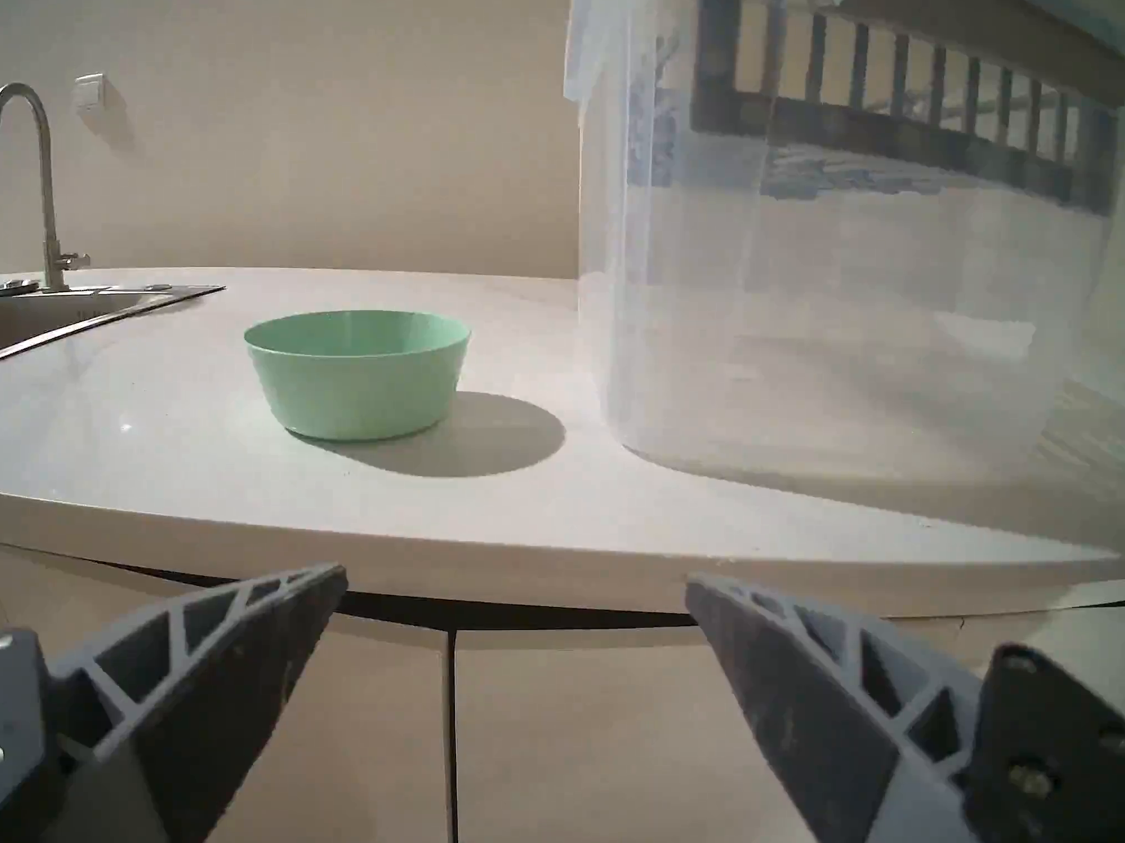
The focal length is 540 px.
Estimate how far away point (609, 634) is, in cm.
18.7
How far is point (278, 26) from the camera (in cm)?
98.2
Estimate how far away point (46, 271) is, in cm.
68.4
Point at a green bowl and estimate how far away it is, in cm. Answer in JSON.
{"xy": [344, 375], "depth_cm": 23.8}
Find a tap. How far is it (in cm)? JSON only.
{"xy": [57, 264], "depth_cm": 68.9}
